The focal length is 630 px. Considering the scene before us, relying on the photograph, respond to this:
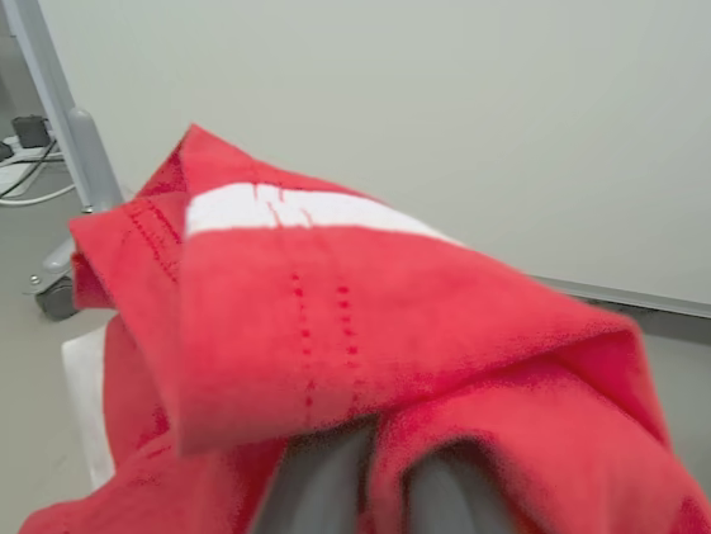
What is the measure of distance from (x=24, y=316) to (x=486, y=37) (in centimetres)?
75.9

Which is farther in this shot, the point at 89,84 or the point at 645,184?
the point at 89,84

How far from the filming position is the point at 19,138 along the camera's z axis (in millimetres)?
1383

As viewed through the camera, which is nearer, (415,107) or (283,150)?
(415,107)

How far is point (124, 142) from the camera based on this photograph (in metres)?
0.93

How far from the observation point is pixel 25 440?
74.2 centimetres

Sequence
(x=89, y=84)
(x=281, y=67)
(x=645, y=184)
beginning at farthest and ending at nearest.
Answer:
(x=89, y=84) > (x=281, y=67) > (x=645, y=184)

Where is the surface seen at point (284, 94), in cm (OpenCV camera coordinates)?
(-8.7, -20.9, 77.1)

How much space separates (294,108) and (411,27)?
0.19 meters

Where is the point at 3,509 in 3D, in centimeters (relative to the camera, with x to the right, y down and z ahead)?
(-38.1, 26.1, 66.7)

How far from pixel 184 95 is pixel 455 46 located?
37.4 cm

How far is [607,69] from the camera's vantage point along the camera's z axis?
1.989ft

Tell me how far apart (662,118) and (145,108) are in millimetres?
654

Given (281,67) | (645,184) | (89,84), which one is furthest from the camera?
(89,84)

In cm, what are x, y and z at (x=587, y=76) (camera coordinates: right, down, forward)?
(23.2, -19.1, 61.8)

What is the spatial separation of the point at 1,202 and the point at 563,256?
1.05 metres

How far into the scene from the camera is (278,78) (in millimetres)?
761

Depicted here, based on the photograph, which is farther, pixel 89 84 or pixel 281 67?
pixel 89 84

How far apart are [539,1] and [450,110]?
0.15 m

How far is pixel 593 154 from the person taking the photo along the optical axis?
0.66 meters

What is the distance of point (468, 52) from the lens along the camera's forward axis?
652 mm

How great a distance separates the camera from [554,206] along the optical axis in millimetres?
714

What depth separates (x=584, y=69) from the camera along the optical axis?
0.61m
